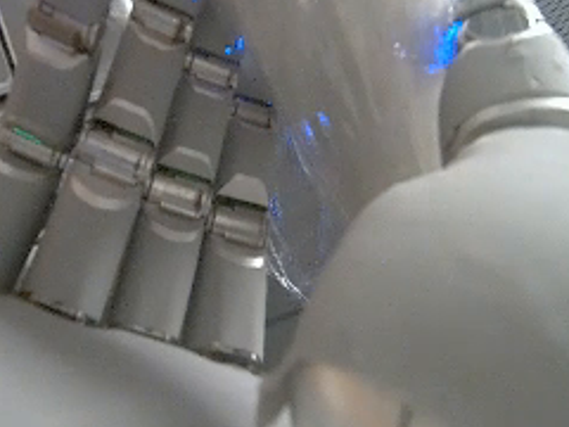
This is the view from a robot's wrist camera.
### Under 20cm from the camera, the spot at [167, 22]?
yep

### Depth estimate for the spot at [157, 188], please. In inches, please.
4.3in

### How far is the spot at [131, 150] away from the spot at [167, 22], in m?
0.028m

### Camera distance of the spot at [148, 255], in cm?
10.7cm

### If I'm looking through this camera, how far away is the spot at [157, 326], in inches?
4.1in

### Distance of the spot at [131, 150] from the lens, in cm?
10.6cm

